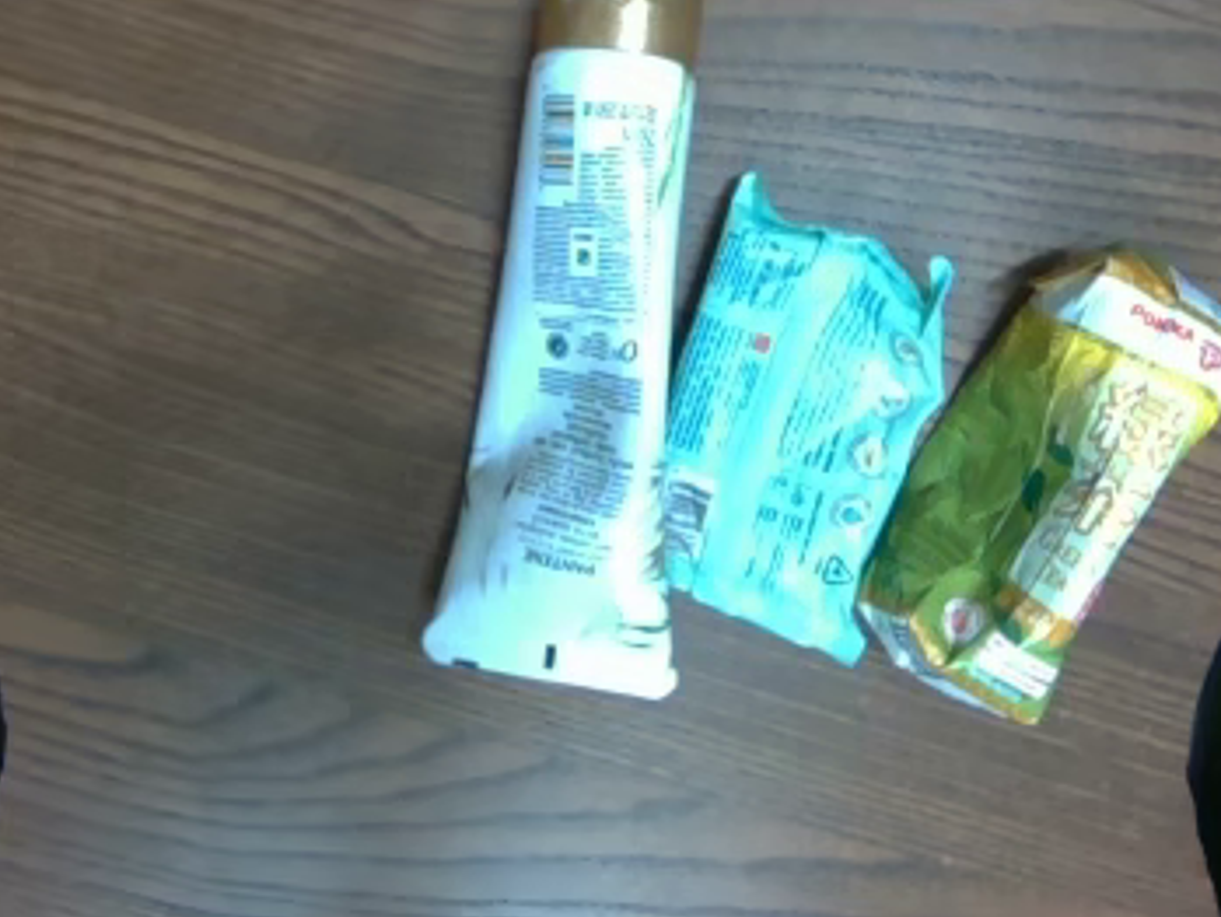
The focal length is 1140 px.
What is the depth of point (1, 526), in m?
0.365
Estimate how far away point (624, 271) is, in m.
0.320
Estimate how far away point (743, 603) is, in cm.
34.7
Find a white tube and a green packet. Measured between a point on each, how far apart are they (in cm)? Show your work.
White tube: pixel (554, 582), depth ~ 33.1 cm
Green packet: pixel (809, 372), depth ~ 34.3 cm
Difference in the image plane ~ 9.8 cm
Depth difference = 34.3 - 33.1 = 1.2 cm
Distance = sqrt(difference in the image plane**2 + depth difference**2) = sqrt(9.8**2 + 1.2**2) = 9.9 cm
